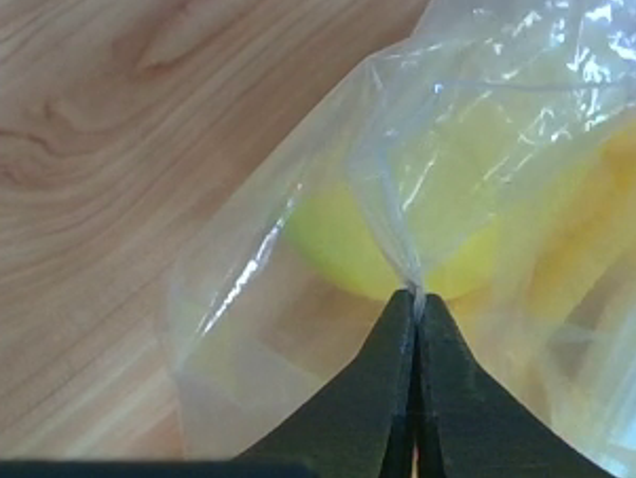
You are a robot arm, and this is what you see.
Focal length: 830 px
Operator: Relative to the camera, is pixel (512, 405) nearer than pixel (176, 125)? Write 1 for yes and 0 for no.
Robot: 1
Operator: What distance is there between pixel (68, 166) and pixel (127, 212)? (in cm)
Robot: 2.0 centimetres
Operator: For this image, determine the depth of pixel (244, 278). (in cm)
Robot: 25.5 centimetres
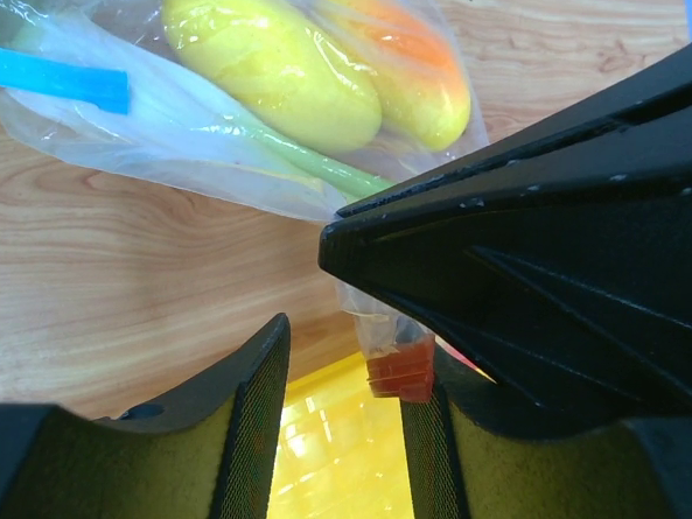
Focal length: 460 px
Operator: Relative to the camera, is pixel (106, 325) nearer than pixel (263, 463)? Write 1 for yes and 0 for no.
Robot: 0
Operator: What distance is there between pixel (589, 446) and pixel (512, 215)? (in cm)
Robot: 3.7 centimetres
Operator: For this image, determine the depth of pixel (526, 357). (in cm)
Robot: 8.5 centimetres
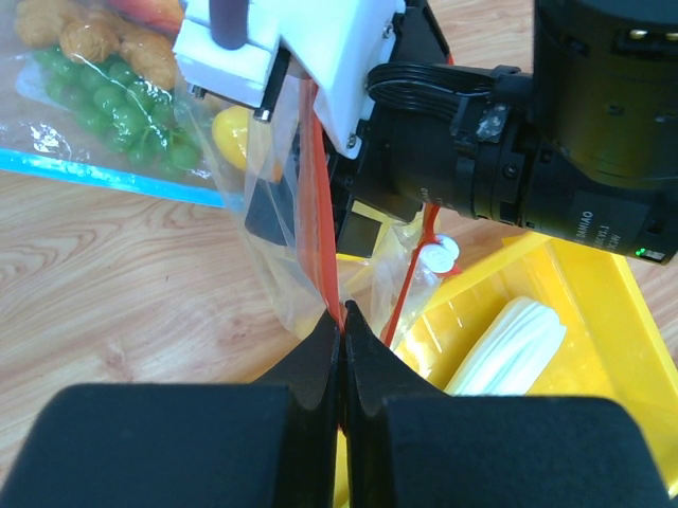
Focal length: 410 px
Operator: Relative to the camera, is pixel (656, 296) nearer than pixel (584, 105)? Write 1 for yes and 0 for no.
Robot: 0
Operator: What distance is there between pixel (637, 44) and pixel (146, 314)? (in cm)
Robot: 32.3 centimetres
Operator: For this image, determine the depth of pixel (637, 44). (in cm)
Robot: 7.1 centimetres
